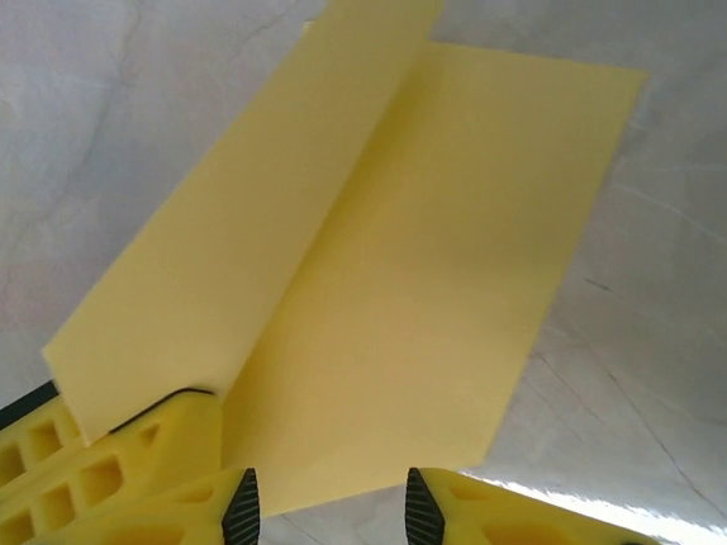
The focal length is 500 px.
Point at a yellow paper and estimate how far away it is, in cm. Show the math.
Position in the image: (381, 373)
Edge pixels: (313, 504), (557, 59)
Apparent size = √((557 − 313)² + (504 − 59)²) = 508 px
True size ≈ 15.0 cm
Distance from the camera = focal length × true size / apparent size = 500 × 15.0 / 508 = 14.8 cm
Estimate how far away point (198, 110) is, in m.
0.18
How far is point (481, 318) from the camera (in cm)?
12.5
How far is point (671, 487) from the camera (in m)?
0.10
